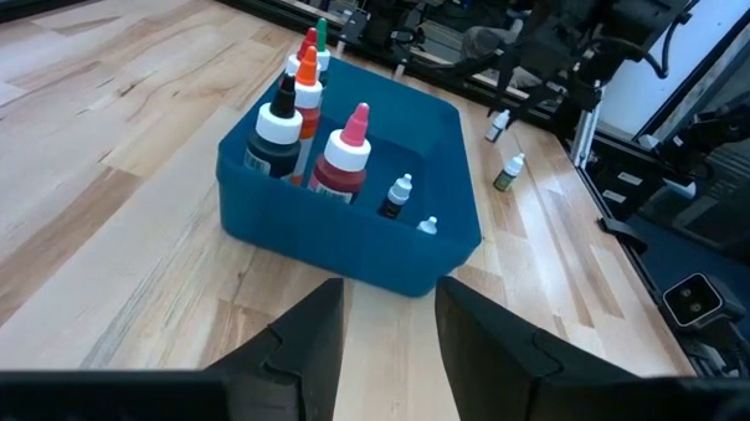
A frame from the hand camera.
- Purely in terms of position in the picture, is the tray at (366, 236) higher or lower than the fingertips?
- The tray at (366, 236) is higher in the picture.
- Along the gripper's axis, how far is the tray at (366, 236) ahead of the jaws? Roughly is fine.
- 6 in in the pointing direction.
